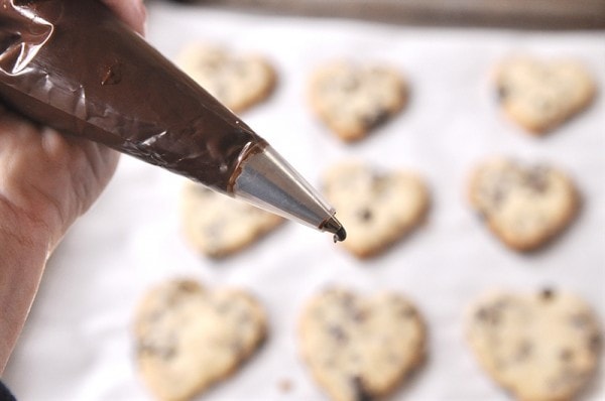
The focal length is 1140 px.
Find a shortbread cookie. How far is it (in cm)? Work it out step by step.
Location: (523, 202)
Edge pixels: (471, 183), (573, 218)
Apparent size = √((573 - 471)² + (218 - 183)²) = 108 px
Physical size ≈ 4.5 cm
Distance from the camera = focal length × physical size / apparent size = 1140 × 4.5 / 108 = 47.5 cm
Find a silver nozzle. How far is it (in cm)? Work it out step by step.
Location: (284, 192)
Edge pixels: (241, 164), (345, 233)
Apparent size = √((345 - 241)² + (233 - 164)²) = 125 px
Physical size ≈ 3.3 cm
Distance from the camera = focal length × physical size / apparent size = 1140 × 3.3 / 125 = 30.1 cm
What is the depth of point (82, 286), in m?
0.47
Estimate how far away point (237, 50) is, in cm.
53.4
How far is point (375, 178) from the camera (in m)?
0.49
